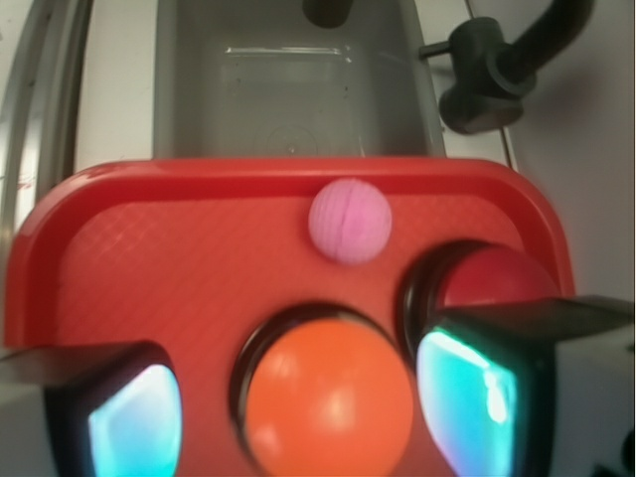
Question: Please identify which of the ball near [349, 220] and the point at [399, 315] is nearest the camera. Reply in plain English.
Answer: The ball near [349, 220] is nearer the lens.

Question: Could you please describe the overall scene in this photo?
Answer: A red tray with a raised rim sits in front of a grey sink basin with a dark tap beside it. On the tray are a small pink ball and two rounded, dome-like objects with dark bases, one orange and one red. The two gripper fingers, with shiny bluish-green tips, reach in from the lower corners.

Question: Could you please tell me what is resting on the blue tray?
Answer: The tray is actually red, and it holds a small ball and two rounded objects with dark bases.

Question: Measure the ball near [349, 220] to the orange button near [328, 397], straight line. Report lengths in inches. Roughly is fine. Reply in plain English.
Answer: Approximately 3 inches.

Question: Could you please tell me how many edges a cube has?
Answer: A cube has 12 edges.

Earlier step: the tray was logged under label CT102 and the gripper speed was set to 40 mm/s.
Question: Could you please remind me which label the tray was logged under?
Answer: The tray was logged under label CT102.

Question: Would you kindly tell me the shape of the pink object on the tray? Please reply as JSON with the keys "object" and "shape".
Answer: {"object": "pink object", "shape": "sphere"}

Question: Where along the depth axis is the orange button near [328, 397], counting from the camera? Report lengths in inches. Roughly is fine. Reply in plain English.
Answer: I'd estimate 5 inches.

